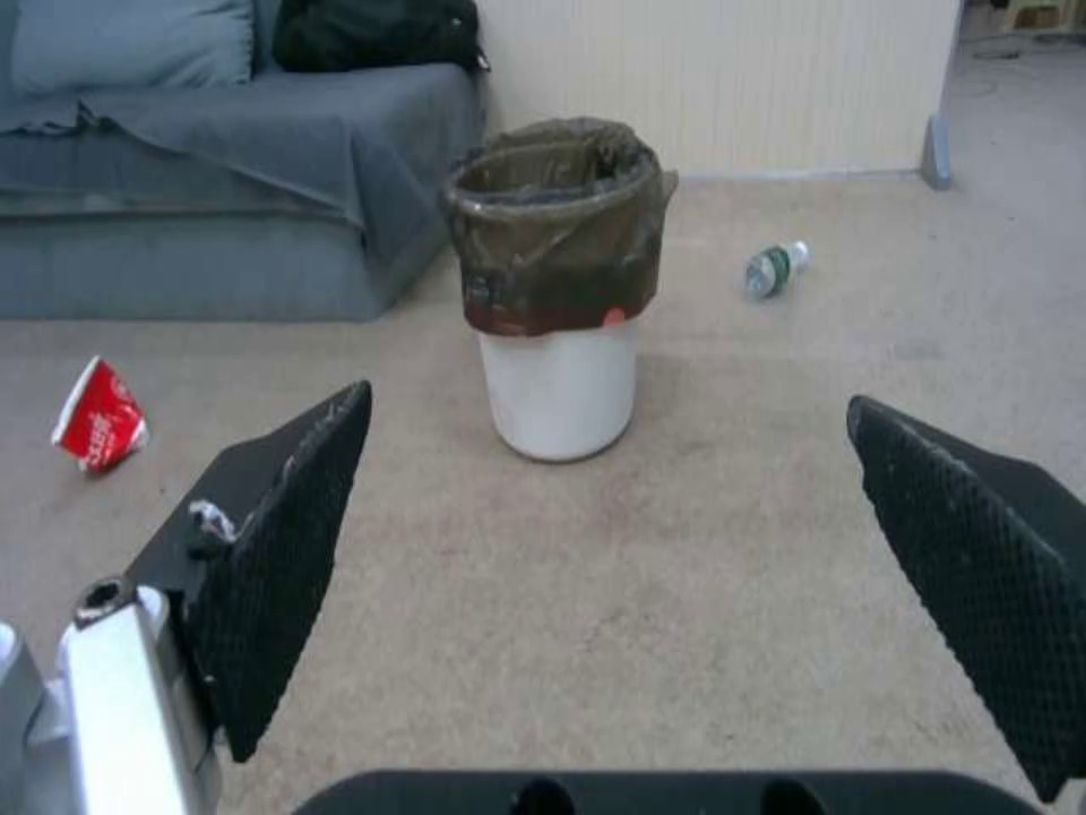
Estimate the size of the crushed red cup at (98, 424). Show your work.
Physical span ≈ 11.7 cm
Opposite edges: (73, 456), (127, 389)
Apparent span = sqrt((127 - 73)^2 + (456 - 389)^2) = 86 px
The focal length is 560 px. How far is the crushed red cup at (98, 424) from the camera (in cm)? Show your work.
Depth = focal length * physical span / apparent span = 560 * 11.7 / 86 = 76.2 cm
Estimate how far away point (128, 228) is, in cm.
105.2
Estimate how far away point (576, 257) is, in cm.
58.0
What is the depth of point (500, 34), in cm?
149.3
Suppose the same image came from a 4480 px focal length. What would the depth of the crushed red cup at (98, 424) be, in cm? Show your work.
Depth = focal length * physical span / apparent span = 4480 * 11.7 / 86 = 609.5 cm
